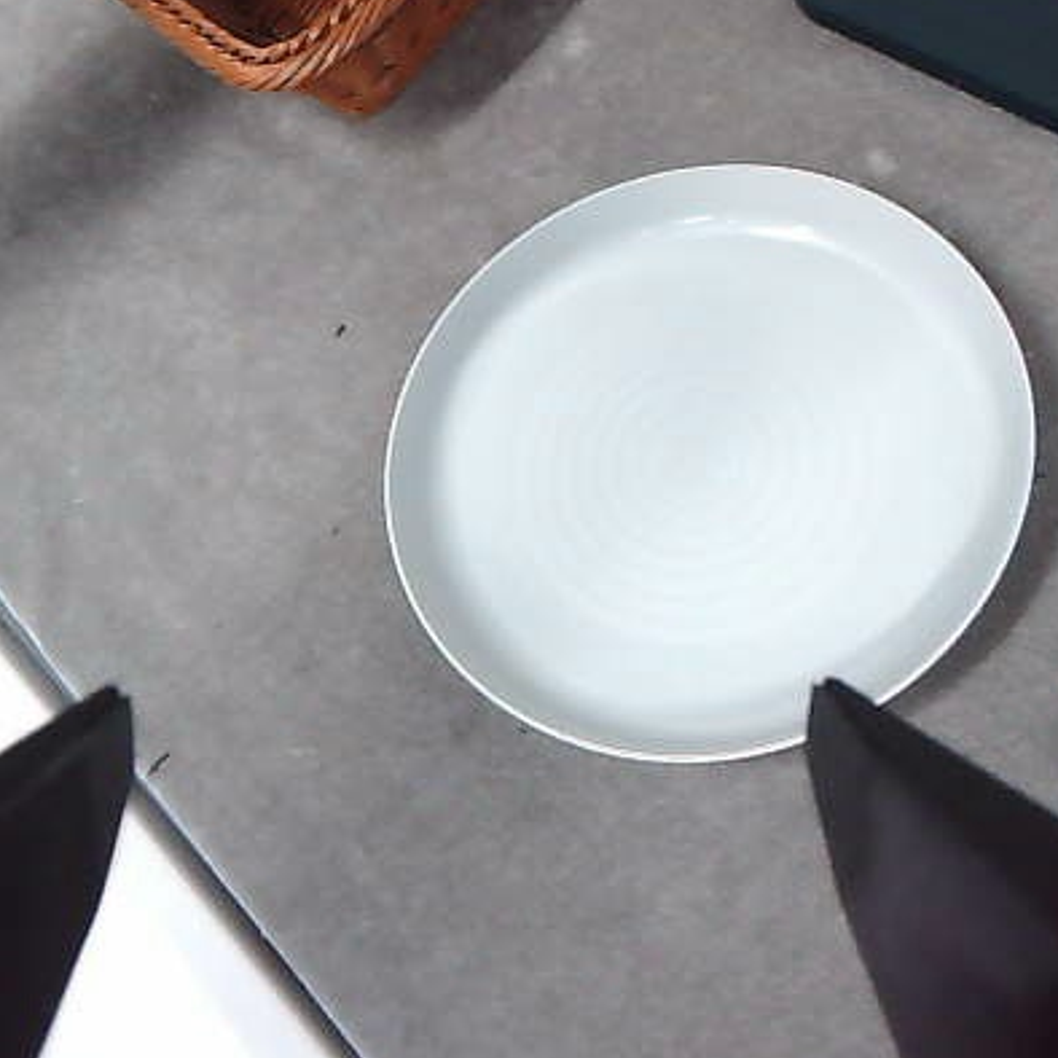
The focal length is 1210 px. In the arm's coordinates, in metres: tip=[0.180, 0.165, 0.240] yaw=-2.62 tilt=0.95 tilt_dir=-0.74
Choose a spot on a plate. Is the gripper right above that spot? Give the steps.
Plate: pixel (707, 468)
Spot straight below the gripper: (807, 963)
Offset right in the picture ≈ -0.010 m
Offset up in the picture ≈ 0.133 m
Picture right, in the arm's axes = (cos(yaw), sin(yaw)) = (cos(-2.62), sin(-2.62)) = (-0.867, -0.498)
Picture up, in the arm's axes = (-sin(yaw), cos(yaw)) = (0.498, -0.867)
Move = offset right · picture right + offset up · picture up = -0.010 · (-0.867, -0.498) + 0.133 · (0.498, -0.867) = (0.075, -0.110) m
Target = tip + move = (0.180, 0.165) + (0.075, -0.110) = (0.255, 0.055) m
Distance to move = √(0.075² + (-0.110)²) = 0.133 m
Lined up (within 0.02 m)? 0.133 ≥ 0.02, so no
